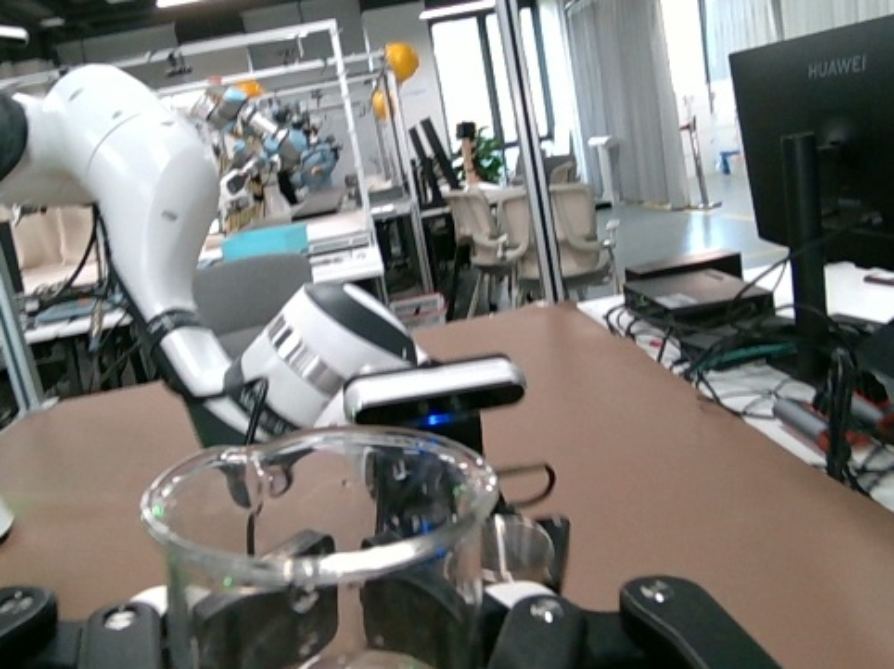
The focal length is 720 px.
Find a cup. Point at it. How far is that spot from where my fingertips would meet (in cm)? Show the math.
Where the fingertips would meet: at (353, 542), depth ~ 16.4 cm
Cup: at (325, 582), depth ~ 9.4 cm
Forward = object depth - fingertip depth = 9.4 - 16.4 = -7.0 cm
Right of the fingertips ~ 0.1 cm
Down from the fingertips ~ -2.0 cm
Straight-line distance = sqrt(forward**2 + right**2 + down**2) = sqrt((-7.0)**2 + 0.1**2 + (-2.0)**2) = 7.3 cm
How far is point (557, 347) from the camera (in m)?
1.278
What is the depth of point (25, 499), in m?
1.047
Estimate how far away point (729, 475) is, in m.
0.757
